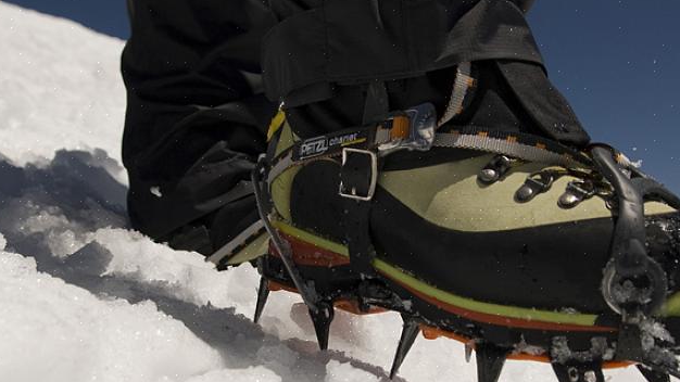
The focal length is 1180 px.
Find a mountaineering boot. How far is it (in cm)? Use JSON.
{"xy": [487, 230], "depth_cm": 68.1}
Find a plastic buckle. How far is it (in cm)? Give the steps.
Pixel: (415, 130)
Edge pixels: (394, 151), (435, 109)
Span in the image = √((435 − 394)² + (151 − 109)²) = 59 px
Physical span ≈ 3.5 cm
Depth = focal length × physical span / span in the image = 1180 × 3.5 / 59 = 70.0 cm
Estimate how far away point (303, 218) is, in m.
0.79
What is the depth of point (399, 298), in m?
0.73
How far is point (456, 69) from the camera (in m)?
0.71
